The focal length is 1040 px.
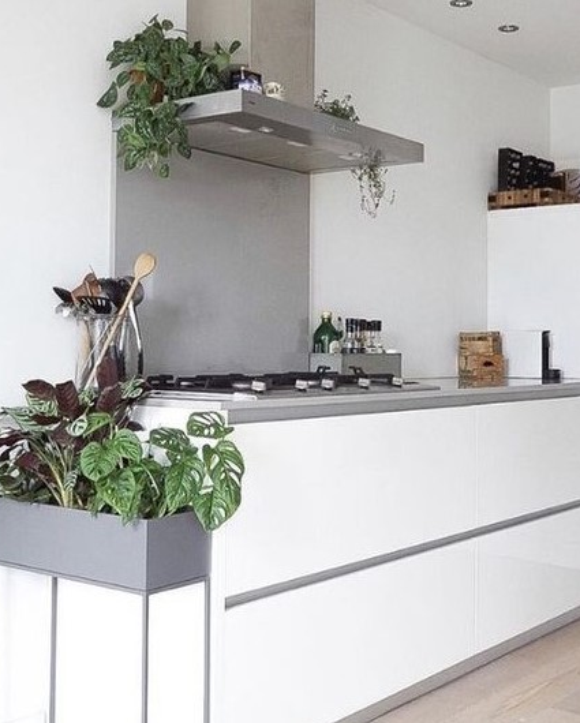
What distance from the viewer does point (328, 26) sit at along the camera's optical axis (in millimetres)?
3838

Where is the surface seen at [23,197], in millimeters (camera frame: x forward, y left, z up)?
(2743, 694, 429)

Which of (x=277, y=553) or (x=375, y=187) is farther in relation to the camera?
(x=375, y=187)

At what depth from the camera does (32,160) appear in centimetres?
276

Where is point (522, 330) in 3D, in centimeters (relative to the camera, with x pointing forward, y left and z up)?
(457, -102, 14)

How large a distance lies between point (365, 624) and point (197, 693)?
68cm

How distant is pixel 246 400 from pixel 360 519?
1.97 feet

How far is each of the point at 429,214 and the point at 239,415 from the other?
2.13 meters

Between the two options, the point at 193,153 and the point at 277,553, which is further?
the point at 193,153

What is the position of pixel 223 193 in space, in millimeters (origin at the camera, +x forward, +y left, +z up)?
(3333, 213, 537)

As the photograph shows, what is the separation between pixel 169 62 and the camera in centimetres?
288

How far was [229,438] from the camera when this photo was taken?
2.52 m

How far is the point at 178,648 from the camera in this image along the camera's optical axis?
96.4 inches

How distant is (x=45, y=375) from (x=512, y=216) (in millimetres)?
2642

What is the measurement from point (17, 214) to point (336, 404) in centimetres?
98

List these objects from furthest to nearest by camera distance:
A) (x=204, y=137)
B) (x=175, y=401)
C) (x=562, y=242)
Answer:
1. (x=562, y=242)
2. (x=204, y=137)
3. (x=175, y=401)

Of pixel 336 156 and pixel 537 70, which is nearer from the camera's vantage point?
pixel 336 156

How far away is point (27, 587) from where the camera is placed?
275cm

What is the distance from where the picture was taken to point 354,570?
9.62 ft

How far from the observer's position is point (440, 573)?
3.26 m

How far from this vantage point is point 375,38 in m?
4.09

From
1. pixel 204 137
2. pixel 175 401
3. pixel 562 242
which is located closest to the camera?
pixel 175 401

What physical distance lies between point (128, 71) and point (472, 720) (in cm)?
212
